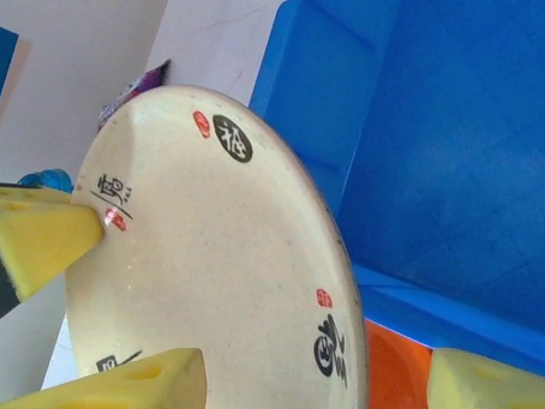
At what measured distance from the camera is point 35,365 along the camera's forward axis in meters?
0.710

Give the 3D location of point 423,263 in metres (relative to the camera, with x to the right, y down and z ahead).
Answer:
(0.097, 0.038, 0.297)

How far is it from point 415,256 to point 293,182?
0.670 feet

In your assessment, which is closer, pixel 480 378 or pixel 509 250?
pixel 480 378

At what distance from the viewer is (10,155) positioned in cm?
61.6

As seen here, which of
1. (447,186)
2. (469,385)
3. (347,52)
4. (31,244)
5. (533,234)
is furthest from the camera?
(347,52)

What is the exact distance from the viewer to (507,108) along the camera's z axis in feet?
0.905

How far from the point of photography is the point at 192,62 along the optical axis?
0.550m

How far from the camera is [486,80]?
0.288 metres

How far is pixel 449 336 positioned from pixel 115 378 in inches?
5.73

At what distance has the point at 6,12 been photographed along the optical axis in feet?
1.894

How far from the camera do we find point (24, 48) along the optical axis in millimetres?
598

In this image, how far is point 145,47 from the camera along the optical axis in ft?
2.271

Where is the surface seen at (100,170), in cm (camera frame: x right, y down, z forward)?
(-6.7, -1.3, 19.1)

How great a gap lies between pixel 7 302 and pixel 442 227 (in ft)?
0.769

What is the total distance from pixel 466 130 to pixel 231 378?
0.715ft

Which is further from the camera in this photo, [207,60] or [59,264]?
[207,60]

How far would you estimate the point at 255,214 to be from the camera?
5.87 inches

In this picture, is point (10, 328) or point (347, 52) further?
point (10, 328)

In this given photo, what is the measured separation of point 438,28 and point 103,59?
0.491 metres

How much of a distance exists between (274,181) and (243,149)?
0.050 feet

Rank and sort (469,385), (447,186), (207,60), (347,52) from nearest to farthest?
(469,385), (447,186), (347,52), (207,60)

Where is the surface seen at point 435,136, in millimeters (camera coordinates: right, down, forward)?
(109, -46, 307)
